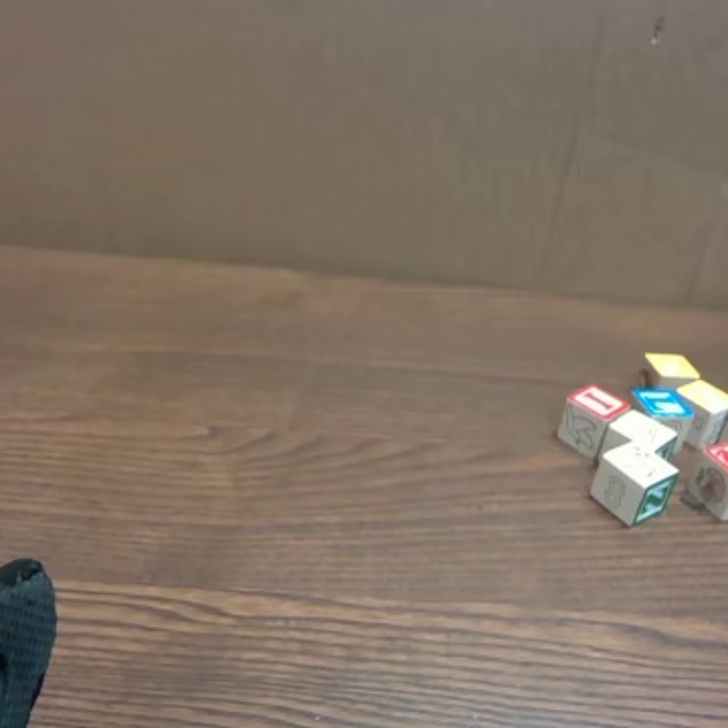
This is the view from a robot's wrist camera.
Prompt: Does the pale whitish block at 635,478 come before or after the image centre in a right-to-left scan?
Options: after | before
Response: before

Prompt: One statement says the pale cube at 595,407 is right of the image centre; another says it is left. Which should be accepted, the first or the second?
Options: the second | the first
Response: the first

